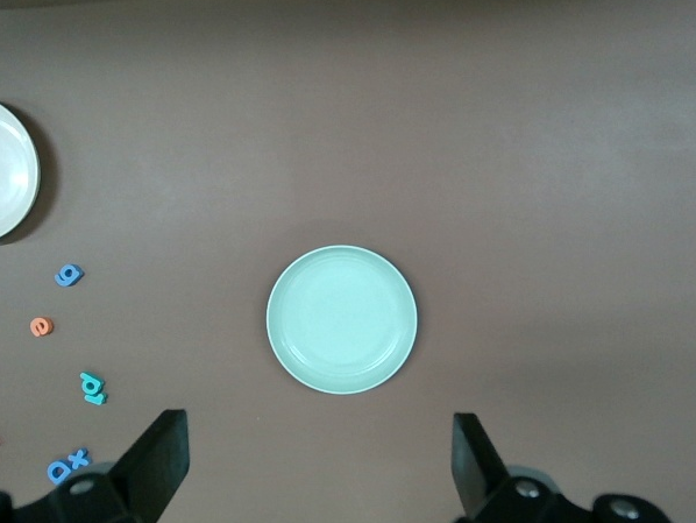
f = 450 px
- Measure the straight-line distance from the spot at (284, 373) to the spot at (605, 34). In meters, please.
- I'd say 0.622 meters.
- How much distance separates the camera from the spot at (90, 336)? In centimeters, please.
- Roughly 63.6 centimeters from the viewpoint.
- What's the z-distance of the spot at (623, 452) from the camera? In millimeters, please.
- I'd estimate 613 millimeters.
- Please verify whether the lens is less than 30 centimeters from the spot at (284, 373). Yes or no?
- No.
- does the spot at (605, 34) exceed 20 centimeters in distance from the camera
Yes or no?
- Yes.
